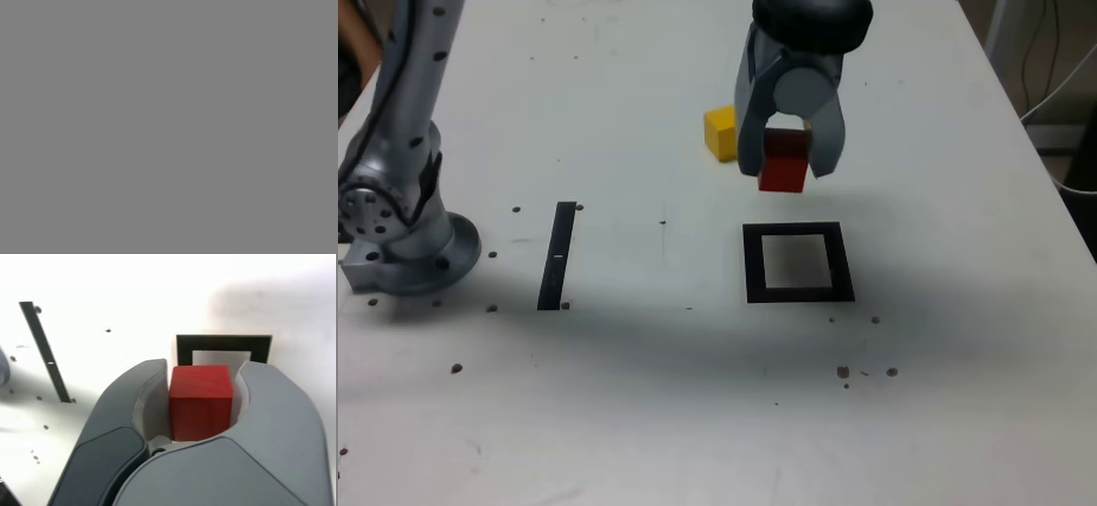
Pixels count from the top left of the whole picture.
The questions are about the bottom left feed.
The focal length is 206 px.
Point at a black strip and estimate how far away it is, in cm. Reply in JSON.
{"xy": [44, 358], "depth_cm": 28.1}
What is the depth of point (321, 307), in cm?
18.1
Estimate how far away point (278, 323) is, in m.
0.196
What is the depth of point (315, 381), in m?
0.216
